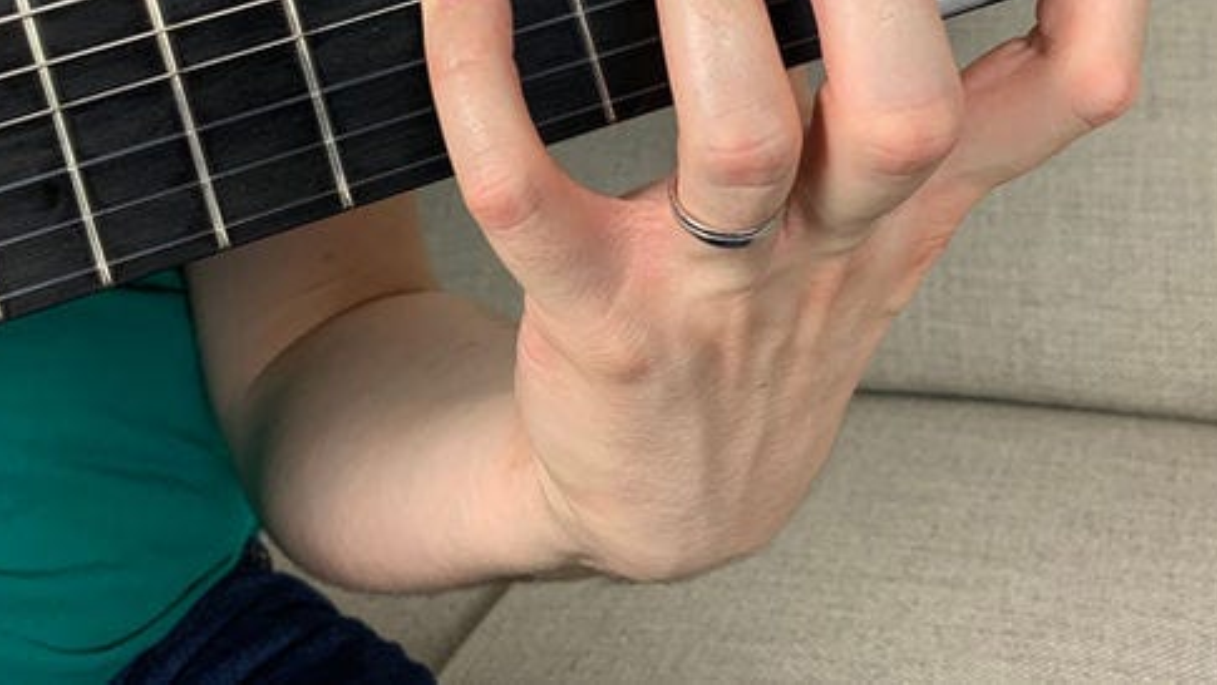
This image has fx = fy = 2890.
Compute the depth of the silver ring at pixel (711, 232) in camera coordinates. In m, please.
The picture puts the silver ring at pixel (711, 232) at a depth of 0.546 m.
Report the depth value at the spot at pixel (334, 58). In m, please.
Measured from the camera, the spot at pixel (334, 58) is 0.567 m away.
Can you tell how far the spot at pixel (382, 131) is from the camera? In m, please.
Relative to the camera, the spot at pixel (382, 131) sits at a depth of 0.570 m.
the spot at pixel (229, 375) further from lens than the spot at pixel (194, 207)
yes
